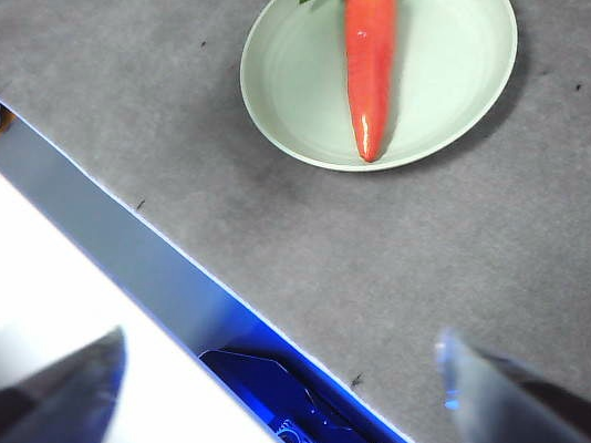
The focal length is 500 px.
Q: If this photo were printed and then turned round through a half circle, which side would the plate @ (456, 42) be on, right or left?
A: Left.
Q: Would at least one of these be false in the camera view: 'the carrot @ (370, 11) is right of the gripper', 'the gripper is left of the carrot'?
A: No.
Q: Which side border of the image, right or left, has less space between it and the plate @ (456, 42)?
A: Right.
